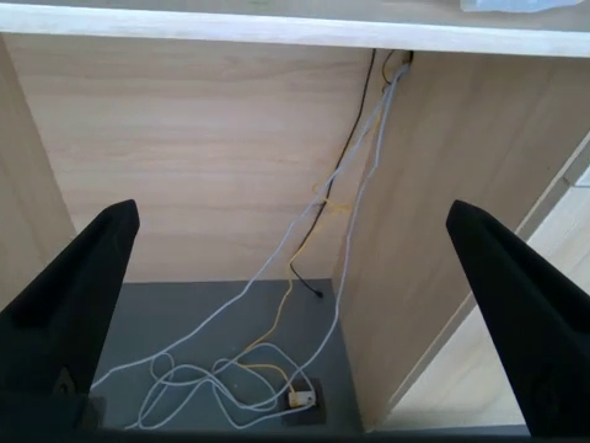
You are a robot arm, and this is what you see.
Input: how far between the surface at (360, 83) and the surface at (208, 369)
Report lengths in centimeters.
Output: about 79.9 centimeters
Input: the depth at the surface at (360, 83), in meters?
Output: about 0.866 meters
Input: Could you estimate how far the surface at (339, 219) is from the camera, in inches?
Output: about 44.6 inches
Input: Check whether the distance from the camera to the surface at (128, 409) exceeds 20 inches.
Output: yes
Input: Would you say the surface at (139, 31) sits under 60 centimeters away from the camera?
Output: yes
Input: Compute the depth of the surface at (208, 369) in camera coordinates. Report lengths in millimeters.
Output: about 1085 millimeters
